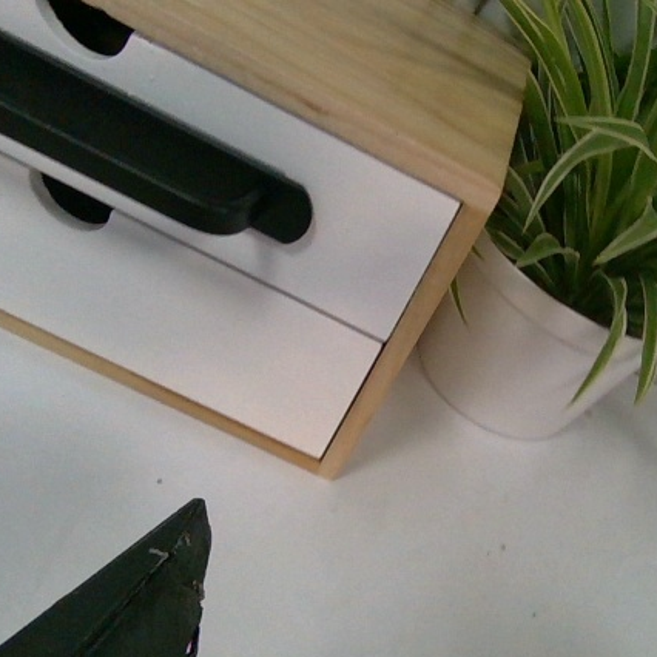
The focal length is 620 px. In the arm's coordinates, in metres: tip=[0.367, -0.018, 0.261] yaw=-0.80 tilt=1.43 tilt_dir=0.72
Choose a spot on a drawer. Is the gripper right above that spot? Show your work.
Drawer: at (370, 249)
Going straight down, the gripper lands: below the image
Error right in the image: about -0.004 m
Error up in the image: about 0.177 m
Image right, in the arm's axes = (cos(yaw), sin(yaw)) = (cos(-0.80), sin(-0.80)) = (0.697, -0.717)
Image up, in the arm's axes = (-sin(yaw), cos(yaw)) = (0.717, 0.697)
Move = error right * image right + error up * image up = -0.004 * (0.697, -0.717) + 0.177 * (0.717, 0.697) = (0.124, 0.126) m
Goal = tip + move = (0.367, -0.018) + (0.124, 0.126) = (0.491, 0.108) m
Distance to move = sqrt(0.124^2 + 0.126^2) = 0.177 m
Lined up (within 0.02 m)? 0.177 >= 0.02, so no
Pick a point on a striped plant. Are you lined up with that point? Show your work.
Striped plant: at (616, 193)
Going straight down, the gripper lands: below the image
Error right in the image: about 0.134 m
Error up in the image: about 0.292 m
Image right, in the arm's axes = (cos(yaw), sin(yaw)) = (cos(-0.80), sin(-0.80)) = (0.697, -0.717)
Image up, in the arm's axes = (-sin(yaw), cos(yaw)) = (0.717, 0.697)
Move = error right * image right + error up * image up = 0.134 * (0.697, -0.717) + 0.292 * (0.717, 0.697) = (0.303, 0.107) m
Goal = tip + move = (0.367, -0.018) + (0.303, 0.107) = (0.670, 0.089) m
Distance to move = sqrt(0.303^2 + 0.107^2) = 0.321 m
Lined up (within 0.02 m)? 0.321 >= 0.02, so no
